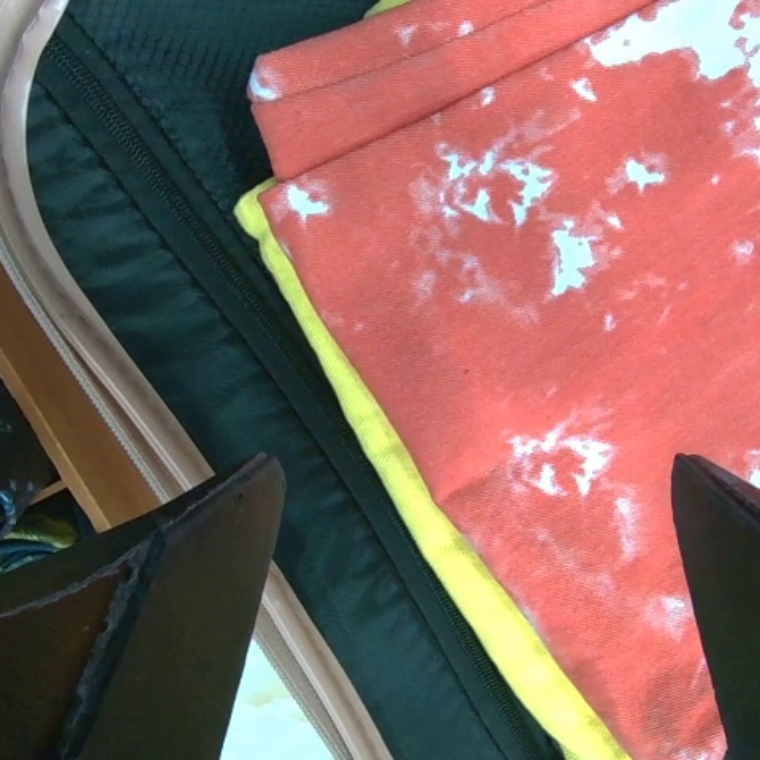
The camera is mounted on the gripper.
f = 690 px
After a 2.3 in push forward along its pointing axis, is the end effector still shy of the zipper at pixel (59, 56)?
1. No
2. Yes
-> 2.
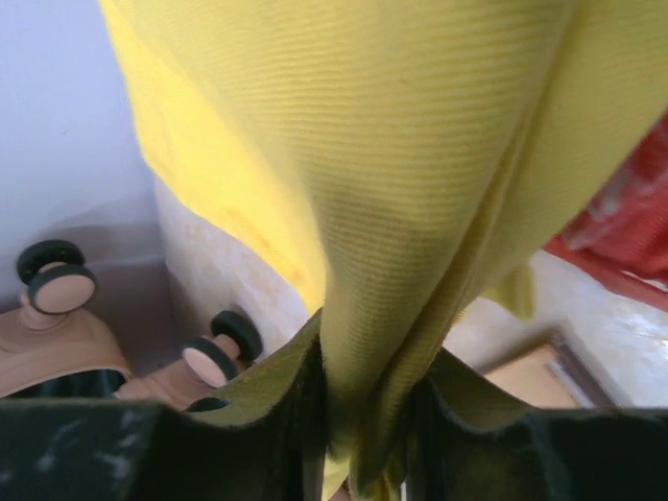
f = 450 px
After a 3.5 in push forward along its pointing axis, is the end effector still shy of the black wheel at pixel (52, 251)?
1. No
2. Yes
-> 2.
